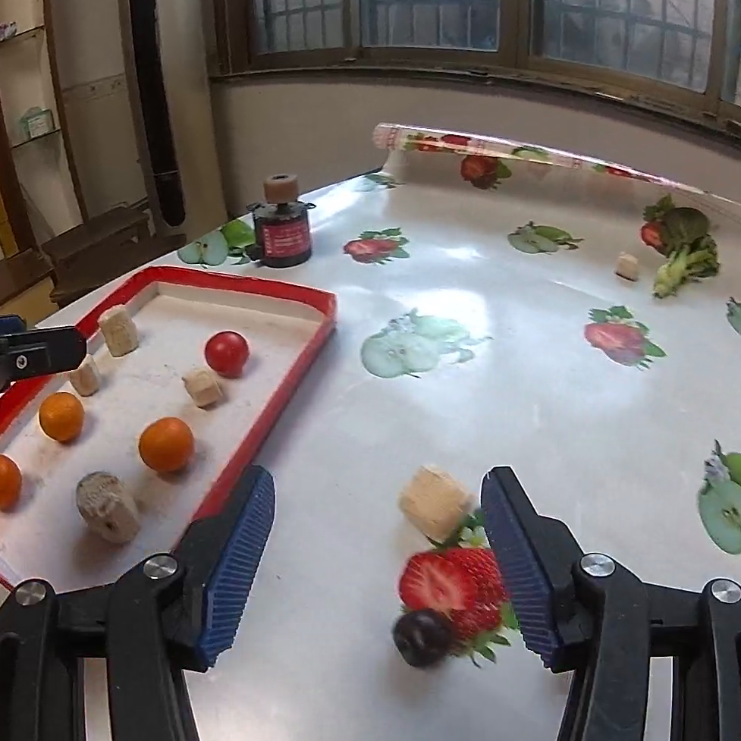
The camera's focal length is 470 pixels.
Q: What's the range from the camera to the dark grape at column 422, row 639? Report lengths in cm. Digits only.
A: 17.0
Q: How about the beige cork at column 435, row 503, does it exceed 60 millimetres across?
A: no
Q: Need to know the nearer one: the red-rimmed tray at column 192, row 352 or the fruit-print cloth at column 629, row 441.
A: fruit-print cloth
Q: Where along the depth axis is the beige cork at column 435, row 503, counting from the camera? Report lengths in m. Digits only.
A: 0.220
